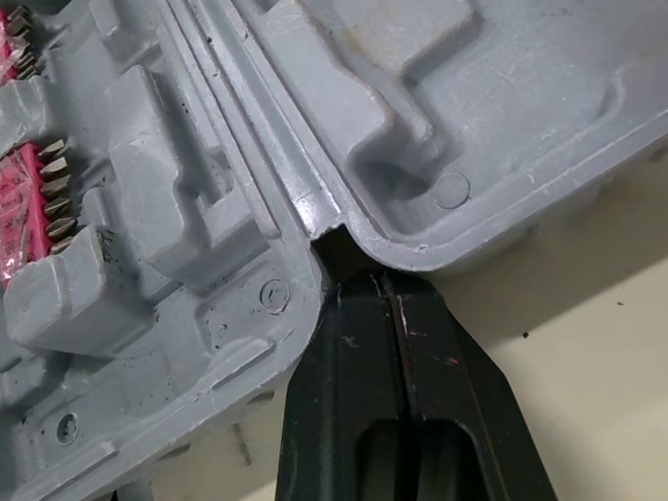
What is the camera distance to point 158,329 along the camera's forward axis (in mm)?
117

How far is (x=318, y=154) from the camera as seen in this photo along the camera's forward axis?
0.309 feet

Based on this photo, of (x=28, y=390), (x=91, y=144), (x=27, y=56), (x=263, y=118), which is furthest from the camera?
(x=27, y=56)

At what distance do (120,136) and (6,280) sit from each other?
5.5cm

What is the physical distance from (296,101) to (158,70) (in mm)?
66

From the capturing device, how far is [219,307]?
11.3cm

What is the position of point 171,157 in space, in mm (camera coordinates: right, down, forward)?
(-42, -24, 118)

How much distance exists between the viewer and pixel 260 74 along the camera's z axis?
0.359 ft

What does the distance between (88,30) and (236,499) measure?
0.566 ft

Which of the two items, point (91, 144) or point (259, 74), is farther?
point (91, 144)

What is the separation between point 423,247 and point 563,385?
3.7cm

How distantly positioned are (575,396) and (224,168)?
93mm

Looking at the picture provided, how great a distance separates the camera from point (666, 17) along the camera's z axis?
0.279 ft

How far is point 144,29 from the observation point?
0.15m

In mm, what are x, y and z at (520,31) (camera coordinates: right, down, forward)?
(41, -49, 100)

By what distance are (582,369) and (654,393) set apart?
12mm

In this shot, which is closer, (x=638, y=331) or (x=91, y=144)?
(x=638, y=331)

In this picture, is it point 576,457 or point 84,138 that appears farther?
point 84,138

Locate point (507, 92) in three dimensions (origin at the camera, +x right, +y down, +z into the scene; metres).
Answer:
(0.038, -0.034, 0.097)

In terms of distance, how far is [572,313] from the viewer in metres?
0.09

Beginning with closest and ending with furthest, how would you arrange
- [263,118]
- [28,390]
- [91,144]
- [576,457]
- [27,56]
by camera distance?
[576,457] → [263,118] → [28,390] → [91,144] → [27,56]

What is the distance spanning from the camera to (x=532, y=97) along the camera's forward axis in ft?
0.31

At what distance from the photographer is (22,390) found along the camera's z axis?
0.13 m
